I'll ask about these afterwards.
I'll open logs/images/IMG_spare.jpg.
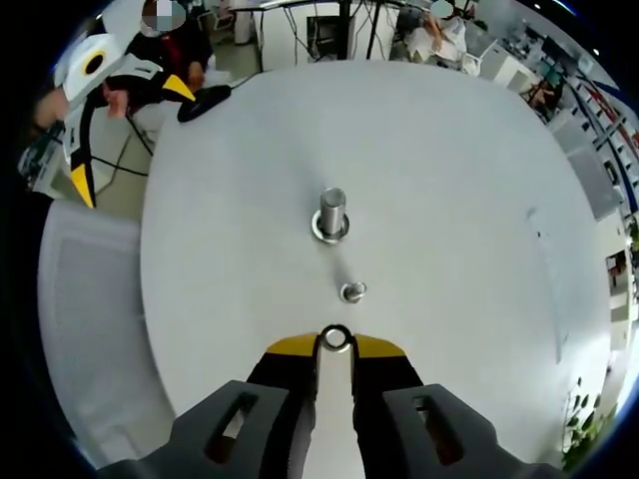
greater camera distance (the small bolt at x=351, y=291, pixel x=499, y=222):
pixel x=499, y=222
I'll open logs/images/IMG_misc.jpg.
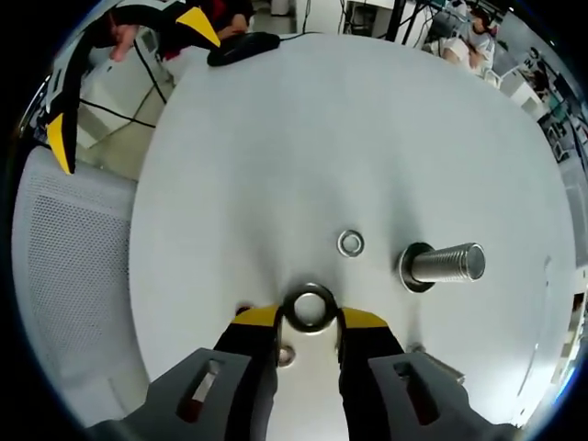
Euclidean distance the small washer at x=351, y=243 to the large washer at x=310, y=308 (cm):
5
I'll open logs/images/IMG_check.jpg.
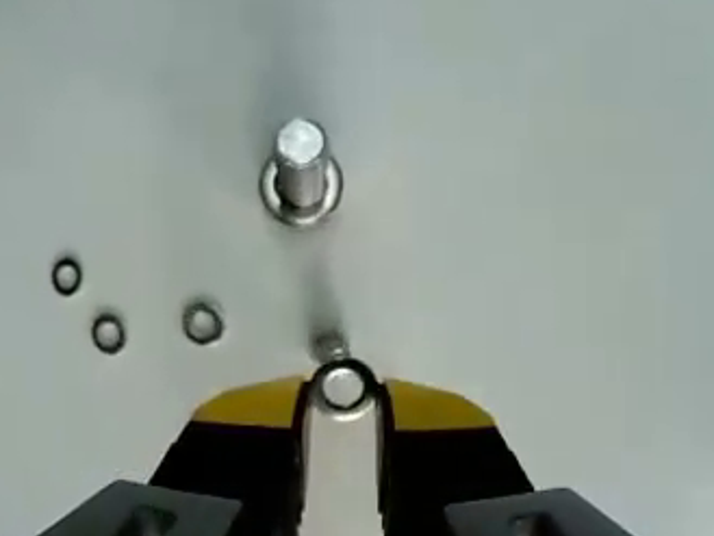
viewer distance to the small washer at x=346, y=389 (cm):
13
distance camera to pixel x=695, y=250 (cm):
23
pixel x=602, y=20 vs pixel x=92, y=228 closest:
pixel x=92, y=228
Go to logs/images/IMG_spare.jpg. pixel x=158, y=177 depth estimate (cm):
24
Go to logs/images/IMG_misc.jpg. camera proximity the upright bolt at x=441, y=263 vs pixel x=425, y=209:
upright bolt at x=441, y=263
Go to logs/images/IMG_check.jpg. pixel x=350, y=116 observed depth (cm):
22
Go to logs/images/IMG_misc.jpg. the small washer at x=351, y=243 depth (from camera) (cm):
13
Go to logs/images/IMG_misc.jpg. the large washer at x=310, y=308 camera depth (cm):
12
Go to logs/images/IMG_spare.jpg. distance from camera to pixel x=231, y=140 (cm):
25
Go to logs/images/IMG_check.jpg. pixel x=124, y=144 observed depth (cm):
21
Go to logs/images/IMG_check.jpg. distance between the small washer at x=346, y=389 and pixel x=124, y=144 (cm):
17
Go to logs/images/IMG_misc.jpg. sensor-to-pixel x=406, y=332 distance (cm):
12
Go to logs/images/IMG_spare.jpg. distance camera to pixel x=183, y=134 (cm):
27
